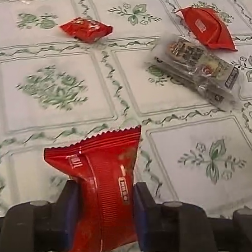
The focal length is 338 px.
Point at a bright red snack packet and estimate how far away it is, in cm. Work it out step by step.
Pixel: (103, 185)
Endpoints: (91, 137), (112, 250)
Size in pixels = √((112 − 91)² + (250 − 137)²) = 115 px
Real size ≈ 5.5 cm
Distance from the camera = focal length × real size / size in pixels = 338 × 5.5 / 115 = 16.2 cm
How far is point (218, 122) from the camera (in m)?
0.267
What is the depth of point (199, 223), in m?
0.088
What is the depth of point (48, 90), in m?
0.260
